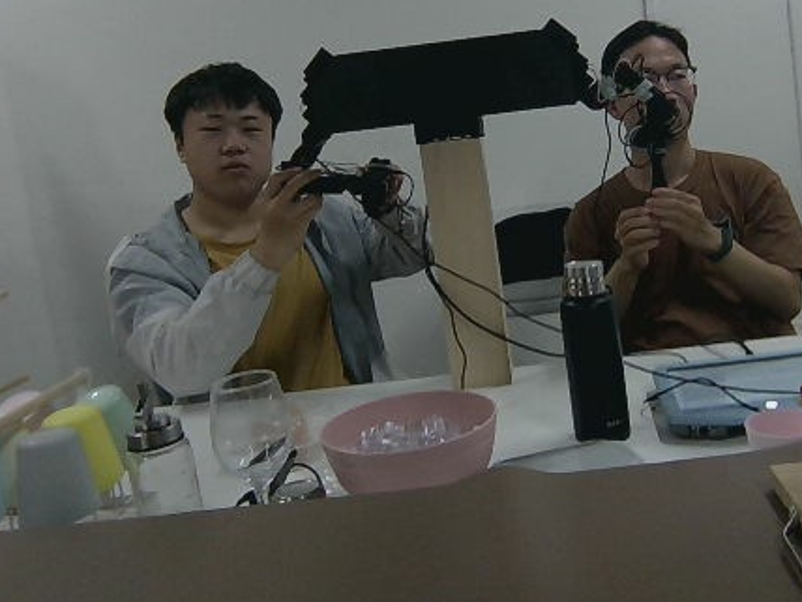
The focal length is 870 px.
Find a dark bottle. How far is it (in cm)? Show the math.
Position in the image: (589, 312)
Opposite edges: (566, 353), (620, 347)
Span in the image = √((620 − 566)² + (353 − 347)²) = 54 px
True span ≈ 6.6 cm
Depth = focal length × true span ÷ span in the image = 870 × 6.6 ÷ 54 = 106.3 cm
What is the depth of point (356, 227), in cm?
171.8
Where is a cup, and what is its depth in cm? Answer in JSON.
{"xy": [55, 486], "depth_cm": 83.4}
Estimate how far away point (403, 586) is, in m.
0.60
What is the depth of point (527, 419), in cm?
119.7
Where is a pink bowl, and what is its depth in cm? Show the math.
Position in the image: (456, 458)
Opposite edges: (324, 451), (493, 430)
Span in the image = √((493 − 324)² + (451 − 430)²) = 170 px
True span ≈ 17.6 cm
Depth = focal length × true span ÷ span in the image = 870 × 17.6 ÷ 170 = 90.1 cm
